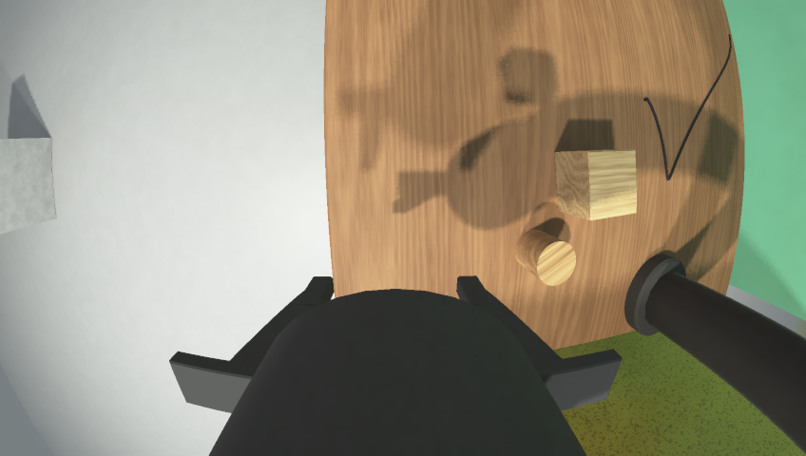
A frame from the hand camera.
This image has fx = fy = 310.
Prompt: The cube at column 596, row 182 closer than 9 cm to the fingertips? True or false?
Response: false

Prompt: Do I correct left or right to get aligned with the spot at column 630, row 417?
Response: right

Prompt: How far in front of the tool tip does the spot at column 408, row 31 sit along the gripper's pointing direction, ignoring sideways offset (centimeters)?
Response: 10.0 cm

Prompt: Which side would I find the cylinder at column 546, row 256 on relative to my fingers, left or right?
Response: right

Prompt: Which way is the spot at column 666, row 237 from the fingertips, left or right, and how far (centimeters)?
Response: 29.0 cm to the right

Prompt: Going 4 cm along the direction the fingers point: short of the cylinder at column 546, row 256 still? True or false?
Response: true

